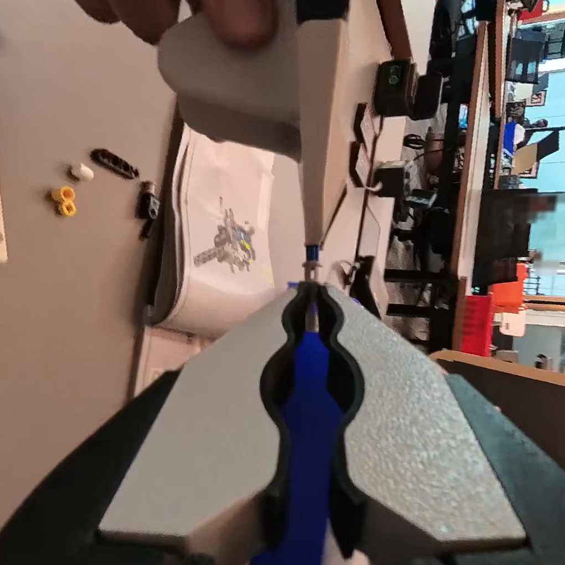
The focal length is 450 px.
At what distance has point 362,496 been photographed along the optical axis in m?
0.07

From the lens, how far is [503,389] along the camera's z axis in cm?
52.5

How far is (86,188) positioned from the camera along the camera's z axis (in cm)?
26.0

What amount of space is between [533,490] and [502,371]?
0.54 meters

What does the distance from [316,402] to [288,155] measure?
24.9 cm

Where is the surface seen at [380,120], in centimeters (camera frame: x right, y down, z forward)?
(16.3, -25.5, 74.0)

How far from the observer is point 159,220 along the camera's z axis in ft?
1.01

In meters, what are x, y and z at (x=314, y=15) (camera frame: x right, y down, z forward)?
(0.010, -0.075, 0.136)

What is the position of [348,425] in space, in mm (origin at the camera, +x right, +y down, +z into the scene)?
(12, 27, 79)

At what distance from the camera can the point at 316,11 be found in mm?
136

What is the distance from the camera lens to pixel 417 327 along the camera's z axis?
4486 mm

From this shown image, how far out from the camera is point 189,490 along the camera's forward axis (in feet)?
0.23

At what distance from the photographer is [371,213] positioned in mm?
740

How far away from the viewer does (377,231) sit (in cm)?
77.6
